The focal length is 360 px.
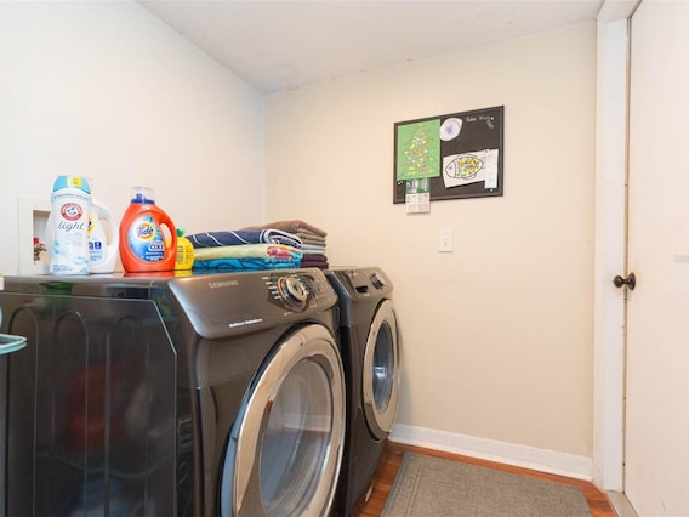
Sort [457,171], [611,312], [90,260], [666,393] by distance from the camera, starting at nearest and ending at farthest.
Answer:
[90,260], [666,393], [611,312], [457,171]

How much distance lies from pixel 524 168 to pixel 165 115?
5.52 feet

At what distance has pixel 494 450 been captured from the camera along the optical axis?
70.7 inches

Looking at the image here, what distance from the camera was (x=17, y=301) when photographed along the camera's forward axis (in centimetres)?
84

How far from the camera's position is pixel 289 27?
5.31ft

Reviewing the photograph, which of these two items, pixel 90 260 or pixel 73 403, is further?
pixel 90 260

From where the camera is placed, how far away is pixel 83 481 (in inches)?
29.5

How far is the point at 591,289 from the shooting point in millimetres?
1659

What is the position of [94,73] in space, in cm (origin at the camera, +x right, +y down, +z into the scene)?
(-92, -68, 128)

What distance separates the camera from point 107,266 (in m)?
1.03

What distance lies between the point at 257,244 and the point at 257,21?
1.05m

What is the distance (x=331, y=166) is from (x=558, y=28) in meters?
1.25

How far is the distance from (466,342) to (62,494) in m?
1.65

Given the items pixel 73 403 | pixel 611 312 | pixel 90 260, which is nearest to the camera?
pixel 73 403

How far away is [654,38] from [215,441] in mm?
1837

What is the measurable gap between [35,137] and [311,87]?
4.80ft

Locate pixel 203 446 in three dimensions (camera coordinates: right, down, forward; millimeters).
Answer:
(-256, 338, 636)

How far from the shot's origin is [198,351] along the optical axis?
0.63 meters

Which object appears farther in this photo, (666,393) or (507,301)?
(507,301)

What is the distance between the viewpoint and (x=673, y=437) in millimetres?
1126

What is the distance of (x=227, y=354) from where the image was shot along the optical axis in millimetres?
681

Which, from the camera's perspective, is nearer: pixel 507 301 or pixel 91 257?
pixel 91 257

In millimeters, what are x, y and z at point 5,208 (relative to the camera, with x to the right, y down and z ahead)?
(-1026, -152, 1038)
